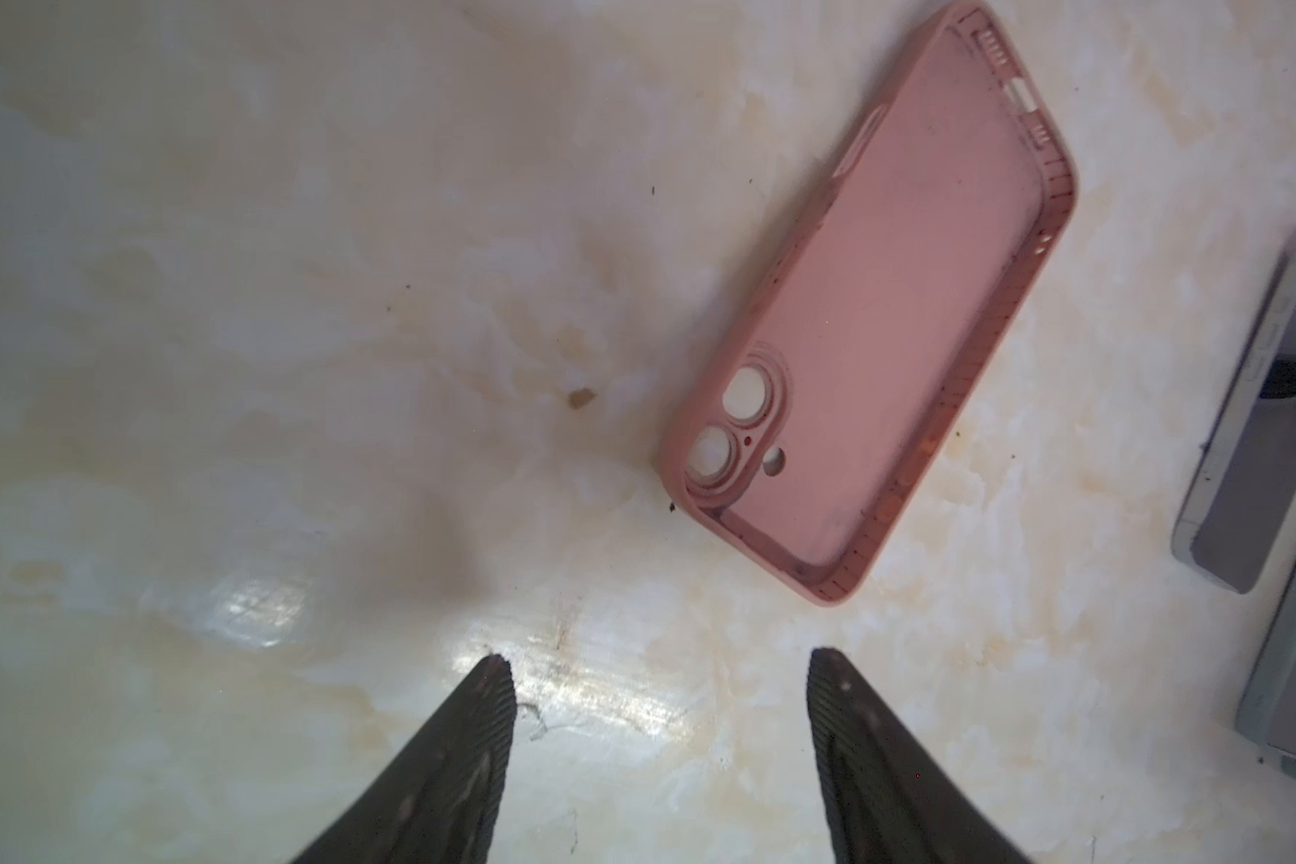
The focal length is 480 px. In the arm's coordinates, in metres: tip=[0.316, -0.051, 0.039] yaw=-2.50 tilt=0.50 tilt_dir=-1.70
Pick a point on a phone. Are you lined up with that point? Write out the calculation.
Phone: at (1215, 510)
Going straight down, the gripper lands at: (609, 609)
Gap right in the picture ≈ 0.270 m
Gap up in the picture ≈ -0.004 m
Picture right, in the arm's axes = (cos(yaw), sin(yaw)) = (cos(-2.50), sin(-2.50)) = (-0.801, -0.598)
Picture up, in the arm's axes = (-sin(yaw), cos(yaw)) = (0.598, -0.801)
Move = gap right * picture right + gap up * picture up = 0.270 * (-0.801, -0.598) + (-0.004) * (0.598, -0.801) = (-0.219, -0.158) m
New position = tip + move = (0.316, -0.051) + (-0.219, -0.158) = (0.097, -0.209) m
Length of the move = sqrt((-0.219)^2 + (-0.158)^2) = 0.270 m
Lined up (within 0.02 m)? 0.270 >= 0.02, so no
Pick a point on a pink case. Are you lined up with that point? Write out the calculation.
Pink case: at (873, 324)
Going straight down, the gripper lands at: (609, 609)
Gap right in the picture ≈ 0.079 m
Gap up in the picture ≈ 0.069 m
Picture right, in the arm's axes = (cos(yaw), sin(yaw)) = (cos(-2.50), sin(-2.50)) = (-0.801, -0.598)
Picture up, in the arm's axes = (-sin(yaw), cos(yaw)) = (0.598, -0.801)
Move = gap right * picture right + gap up * picture up = 0.079 * (-0.801, -0.598) + 0.069 * (0.598, -0.801) = (-0.022, -0.103) m
New position = tip + move = (0.316, -0.051) + (-0.022, -0.103) = (0.294, -0.154) m
Length of the move = sqrt((-0.022)^2 + (-0.103)^2) = 0.105 m
Lined up (within 0.02 m)? 0.105 >= 0.02, so no
